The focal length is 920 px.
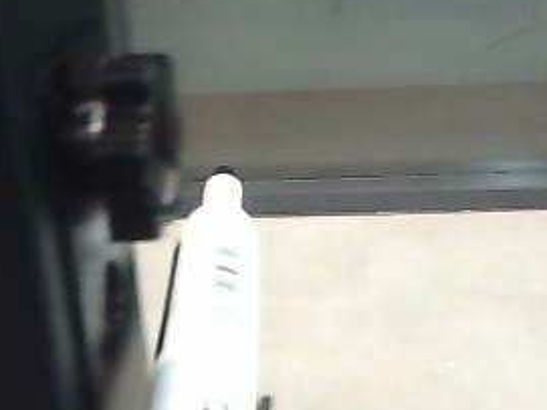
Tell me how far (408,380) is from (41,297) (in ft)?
4.664

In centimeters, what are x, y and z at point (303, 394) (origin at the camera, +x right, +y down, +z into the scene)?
(4.7, 29.7, 145.5)

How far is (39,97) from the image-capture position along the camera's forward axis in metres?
0.090

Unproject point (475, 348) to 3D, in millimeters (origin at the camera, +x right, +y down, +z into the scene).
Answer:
(333, 236, 1537)

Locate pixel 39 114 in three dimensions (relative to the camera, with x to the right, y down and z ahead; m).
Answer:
(-0.023, -0.009, 0.090)

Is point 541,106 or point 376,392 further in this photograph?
point 541,106

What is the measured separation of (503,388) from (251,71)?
81.2 cm

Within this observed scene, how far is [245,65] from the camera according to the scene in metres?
1.873

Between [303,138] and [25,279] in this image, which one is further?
[303,138]

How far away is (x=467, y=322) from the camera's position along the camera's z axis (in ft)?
5.258

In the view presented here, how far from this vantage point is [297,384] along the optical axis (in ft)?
4.860

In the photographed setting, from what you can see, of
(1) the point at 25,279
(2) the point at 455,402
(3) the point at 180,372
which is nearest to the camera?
(1) the point at 25,279

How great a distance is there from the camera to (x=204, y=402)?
11.6 cm

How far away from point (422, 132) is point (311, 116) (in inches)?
9.26

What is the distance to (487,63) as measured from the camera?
1.846 m

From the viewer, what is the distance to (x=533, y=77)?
1.857 metres

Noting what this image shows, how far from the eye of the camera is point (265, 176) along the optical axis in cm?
198.5

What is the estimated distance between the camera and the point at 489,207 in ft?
6.403

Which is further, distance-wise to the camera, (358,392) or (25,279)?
(358,392)

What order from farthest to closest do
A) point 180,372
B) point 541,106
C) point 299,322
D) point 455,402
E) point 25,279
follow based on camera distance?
point 541,106, point 299,322, point 455,402, point 180,372, point 25,279

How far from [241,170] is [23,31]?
1.904m

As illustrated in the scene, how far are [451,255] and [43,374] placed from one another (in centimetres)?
174.8

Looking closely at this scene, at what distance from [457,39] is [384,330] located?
61.7 centimetres
